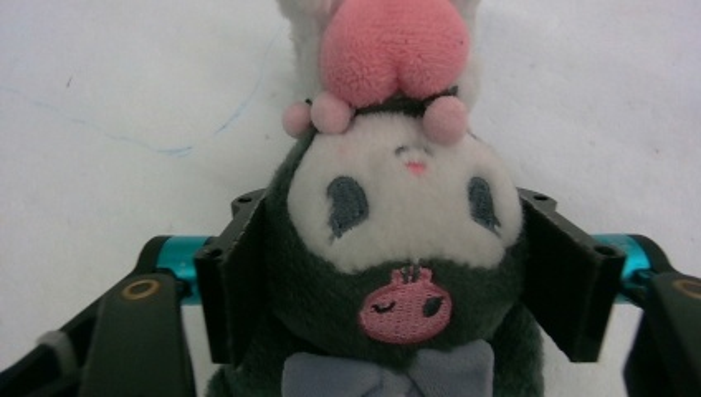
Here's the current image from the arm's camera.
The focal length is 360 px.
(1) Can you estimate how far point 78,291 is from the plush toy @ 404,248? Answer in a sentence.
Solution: The distance is about 12.9 centimeters.
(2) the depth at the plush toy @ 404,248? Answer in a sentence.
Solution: It's about 6.8 centimeters away.
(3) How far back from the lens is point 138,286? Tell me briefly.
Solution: 6.2 centimeters, roughly.
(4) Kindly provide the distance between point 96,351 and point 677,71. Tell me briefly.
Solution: Around 16.4 centimeters, point to point.
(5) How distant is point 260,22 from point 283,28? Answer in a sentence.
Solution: It comes to 1.0 centimeters.
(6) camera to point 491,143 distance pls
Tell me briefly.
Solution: Maybe 11.8 centimeters.
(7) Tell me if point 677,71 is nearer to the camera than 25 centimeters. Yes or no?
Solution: Yes
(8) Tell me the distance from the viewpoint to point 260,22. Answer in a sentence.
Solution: I'd estimate 13.5 centimeters.
